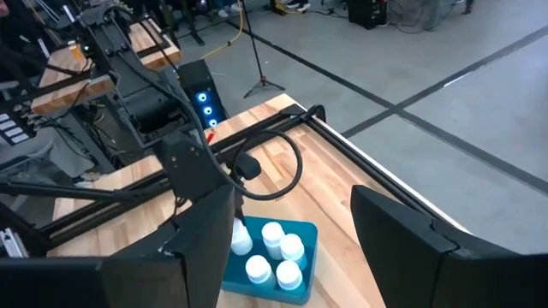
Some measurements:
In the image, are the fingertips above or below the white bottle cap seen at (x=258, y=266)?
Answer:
Above
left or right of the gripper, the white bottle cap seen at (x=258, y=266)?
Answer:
Left
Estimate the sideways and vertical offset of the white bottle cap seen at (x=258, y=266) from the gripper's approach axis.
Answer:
Left by 3.4 cm / down by 27.4 cm
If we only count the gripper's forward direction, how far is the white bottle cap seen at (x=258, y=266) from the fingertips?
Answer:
26.0 cm
